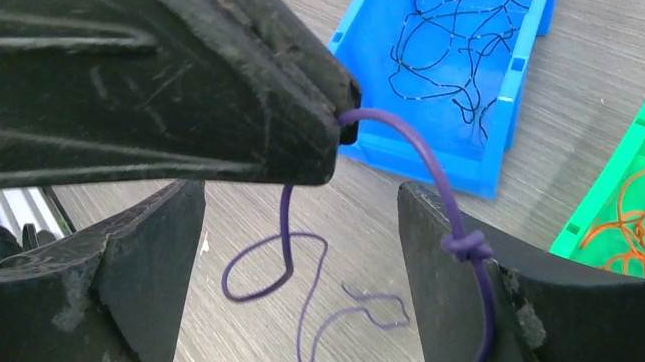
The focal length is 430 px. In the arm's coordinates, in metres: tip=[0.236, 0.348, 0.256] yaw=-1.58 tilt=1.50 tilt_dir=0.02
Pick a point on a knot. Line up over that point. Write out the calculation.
Knot: pixel (468, 247)
Going straight down, the gripper lands at: (403, 330)
Offset right in the image ≈ 0.050 m
Offset up in the image ≈ -0.040 m, ignoring height (the point only appears above the landing spot because of the viewpoint)
Image right, in the arm's axes = (cos(yaw), sin(yaw)) = (cos(-1.58), sin(-1.58)) = (-0.009, -1.000)
Image up, in the arm's axes = (-sin(yaw), cos(yaw)) = (1.000, -0.009)
Move = offset right × image right + offset up × image up = 0.050 × (-0.009, -1.000) + (-0.040) × (1.000, -0.009) = (-0.040, -0.050) m
Target = tip + move = (0.236, 0.348) + (-0.040, -0.050) = (0.196, 0.298) m
Distance to move = √((-0.040)² + (-0.050)²) = 0.064 m
Lined up before the move (within 0.02 m)? 0.064 ≥ 0.02, so no
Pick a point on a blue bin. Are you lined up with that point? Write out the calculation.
Blue bin: pixel (444, 20)
Going straight down, the gripper lands at: (403, 330)
Offset right in the image ≈ 0.086 m
Offset up in the image ≈ 0.310 m
Image right, in the arm's axes = (cos(yaw), sin(yaw)) = (cos(-1.58), sin(-1.58)) = (-0.009, -1.000)
Image up, in the arm's axes = (-sin(yaw), cos(yaw)) = (1.000, -0.009)
Move = offset right × image right + offset up × image up = 0.086 × (-0.009, -1.000) + 0.310 × (1.000, -0.009) = (0.309, -0.089) m
Target = tip + move = (0.236, 0.348) + (0.309, -0.089) = (0.545, 0.259) m
Distance to move = √(0.309² + (-0.089)²) = 0.322 m
Lined up (within 0.02 m)? 0.322 ≥ 0.02, so no
